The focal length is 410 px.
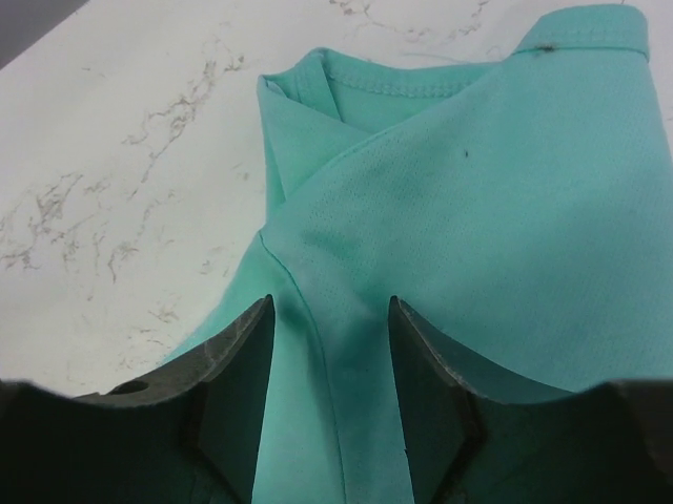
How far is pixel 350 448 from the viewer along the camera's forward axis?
0.151m

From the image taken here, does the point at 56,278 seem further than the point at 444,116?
Yes

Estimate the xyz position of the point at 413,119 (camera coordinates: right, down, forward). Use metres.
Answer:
(0.029, -0.048, 0.148)

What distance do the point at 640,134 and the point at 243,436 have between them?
154 mm

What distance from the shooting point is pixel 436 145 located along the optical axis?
14.7 cm

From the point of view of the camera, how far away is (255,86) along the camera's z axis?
19.8 centimetres

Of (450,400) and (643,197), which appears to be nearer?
(450,400)

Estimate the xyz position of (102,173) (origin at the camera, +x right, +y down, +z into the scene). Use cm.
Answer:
(-12.1, -4.1, 21.3)

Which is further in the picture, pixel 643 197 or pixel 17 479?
pixel 643 197

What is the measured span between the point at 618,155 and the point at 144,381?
15.4 cm

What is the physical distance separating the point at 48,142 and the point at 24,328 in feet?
0.333

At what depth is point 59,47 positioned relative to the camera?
22.9 cm

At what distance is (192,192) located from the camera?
0.200 metres

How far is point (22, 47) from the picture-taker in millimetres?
237

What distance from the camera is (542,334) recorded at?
0.466ft

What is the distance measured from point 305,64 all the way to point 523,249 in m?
0.122

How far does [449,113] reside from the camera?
0.148 metres

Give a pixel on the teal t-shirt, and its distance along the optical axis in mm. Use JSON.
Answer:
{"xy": [473, 189], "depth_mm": 149}
